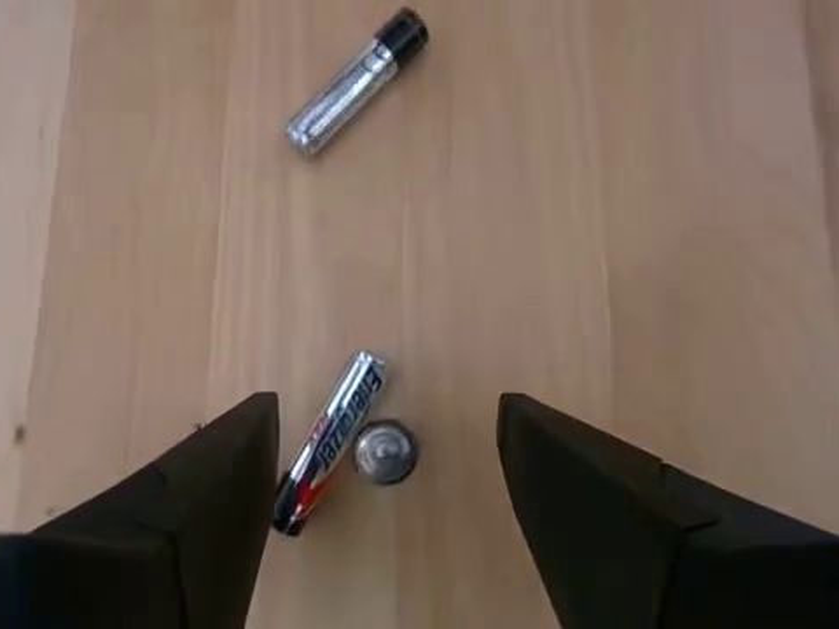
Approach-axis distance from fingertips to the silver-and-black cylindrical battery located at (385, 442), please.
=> 0.012 metres.
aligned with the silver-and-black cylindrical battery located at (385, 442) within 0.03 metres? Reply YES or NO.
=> YES.
